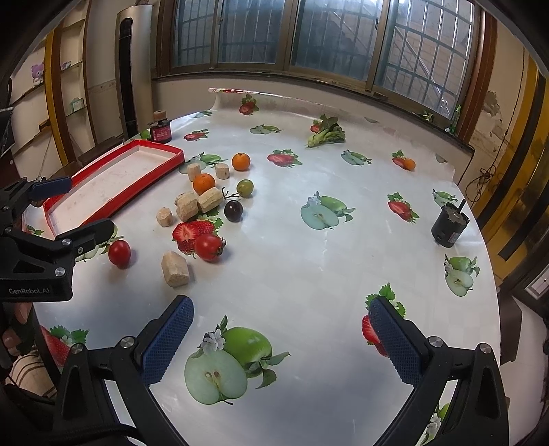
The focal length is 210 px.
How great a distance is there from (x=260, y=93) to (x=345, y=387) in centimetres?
73.9

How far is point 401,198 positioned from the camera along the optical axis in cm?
39.4

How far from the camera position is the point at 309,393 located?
0.154 metres

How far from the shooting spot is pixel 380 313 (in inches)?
3.74

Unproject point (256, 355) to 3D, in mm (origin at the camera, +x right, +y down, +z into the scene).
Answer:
(-22, 112, 176)

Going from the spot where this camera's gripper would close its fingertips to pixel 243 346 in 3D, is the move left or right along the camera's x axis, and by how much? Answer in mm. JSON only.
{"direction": "left", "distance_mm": 36}

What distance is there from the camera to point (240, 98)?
24.58 inches

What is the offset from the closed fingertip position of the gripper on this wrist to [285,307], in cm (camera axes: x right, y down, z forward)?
(0.5, 3.9, 8.5)

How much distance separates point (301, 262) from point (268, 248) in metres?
0.046

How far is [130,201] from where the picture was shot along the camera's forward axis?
298 millimetres

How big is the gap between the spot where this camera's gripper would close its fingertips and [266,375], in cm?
9.8

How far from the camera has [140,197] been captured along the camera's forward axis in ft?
1.005

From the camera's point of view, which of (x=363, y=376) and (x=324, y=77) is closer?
(x=363, y=376)

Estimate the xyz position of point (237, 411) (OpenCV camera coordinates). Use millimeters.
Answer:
(-37, 154, 136)

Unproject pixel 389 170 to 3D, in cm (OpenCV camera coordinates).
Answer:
(28.5, -17.1, 47.8)

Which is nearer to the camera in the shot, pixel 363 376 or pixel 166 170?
pixel 363 376

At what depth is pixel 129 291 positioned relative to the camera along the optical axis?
0.196m

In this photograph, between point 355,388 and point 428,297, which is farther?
point 428,297

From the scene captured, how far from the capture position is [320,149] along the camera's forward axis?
494mm

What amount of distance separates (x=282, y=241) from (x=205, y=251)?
0.101 meters

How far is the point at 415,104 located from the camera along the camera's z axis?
93.7 centimetres

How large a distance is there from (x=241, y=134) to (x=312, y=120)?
0.788 feet

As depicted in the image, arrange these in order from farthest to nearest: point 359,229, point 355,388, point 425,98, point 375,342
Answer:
point 425,98, point 359,229, point 375,342, point 355,388

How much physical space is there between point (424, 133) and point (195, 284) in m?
1.408

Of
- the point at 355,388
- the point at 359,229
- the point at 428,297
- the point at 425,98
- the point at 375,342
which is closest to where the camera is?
the point at 355,388

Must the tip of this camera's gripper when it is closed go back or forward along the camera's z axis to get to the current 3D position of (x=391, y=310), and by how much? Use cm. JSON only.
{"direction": "back", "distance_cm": 4.1}

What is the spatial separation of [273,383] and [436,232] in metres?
0.363
